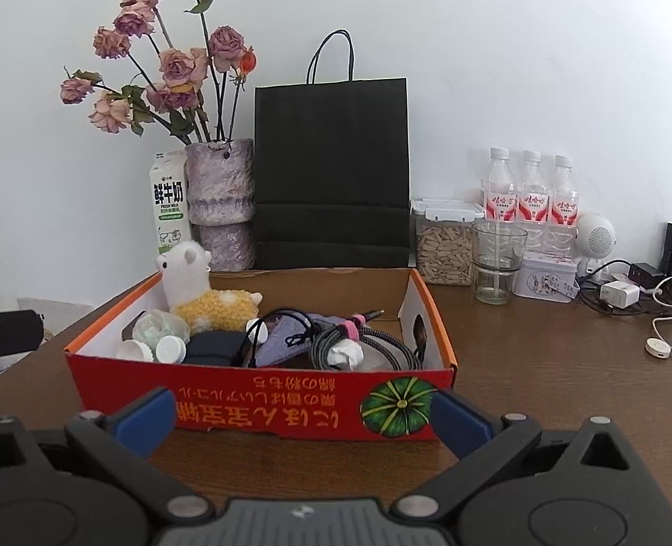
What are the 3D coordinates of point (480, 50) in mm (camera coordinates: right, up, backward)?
(262, 396, -583)

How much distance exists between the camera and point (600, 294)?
1.811ft

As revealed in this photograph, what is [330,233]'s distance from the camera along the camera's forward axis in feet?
2.066

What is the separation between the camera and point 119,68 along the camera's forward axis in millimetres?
707

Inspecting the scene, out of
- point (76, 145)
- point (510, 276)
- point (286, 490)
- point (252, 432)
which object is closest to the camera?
point (286, 490)

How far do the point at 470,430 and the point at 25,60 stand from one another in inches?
51.18

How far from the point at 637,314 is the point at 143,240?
1007mm

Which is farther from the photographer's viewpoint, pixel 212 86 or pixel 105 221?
pixel 105 221

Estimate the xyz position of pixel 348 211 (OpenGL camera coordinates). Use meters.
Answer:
(0.020, 0.096, -0.613)

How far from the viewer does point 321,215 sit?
624mm

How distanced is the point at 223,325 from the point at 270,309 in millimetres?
82

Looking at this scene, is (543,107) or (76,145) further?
(76,145)

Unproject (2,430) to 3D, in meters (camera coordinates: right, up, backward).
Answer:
(-0.074, -0.034, -0.058)

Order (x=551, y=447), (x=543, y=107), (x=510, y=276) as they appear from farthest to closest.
(x=543, y=107) > (x=510, y=276) > (x=551, y=447)

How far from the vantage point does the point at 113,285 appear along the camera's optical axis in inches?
35.38

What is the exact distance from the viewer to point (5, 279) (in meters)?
1.009

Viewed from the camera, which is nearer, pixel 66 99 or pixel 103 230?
pixel 66 99

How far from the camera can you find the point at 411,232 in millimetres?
623

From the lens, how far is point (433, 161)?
2.188ft

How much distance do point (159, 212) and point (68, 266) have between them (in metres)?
0.483

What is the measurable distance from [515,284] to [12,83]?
4.520 ft

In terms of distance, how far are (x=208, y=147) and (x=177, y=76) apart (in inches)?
5.55

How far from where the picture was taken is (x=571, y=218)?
593 mm
